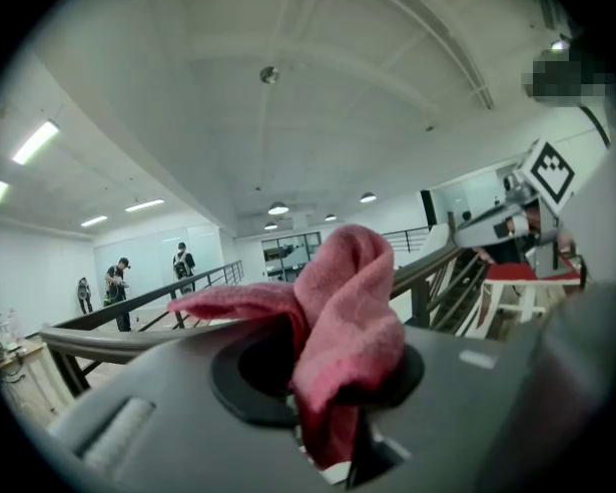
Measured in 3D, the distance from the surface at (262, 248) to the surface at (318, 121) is 6.3 metres.
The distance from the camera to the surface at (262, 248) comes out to 7.7 metres.
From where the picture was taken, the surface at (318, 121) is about 2.6 metres away.
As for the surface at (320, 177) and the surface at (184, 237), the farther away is the surface at (320, 177).
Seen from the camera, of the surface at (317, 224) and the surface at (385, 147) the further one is the surface at (317, 224).
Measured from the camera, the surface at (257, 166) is 3.8 metres away.
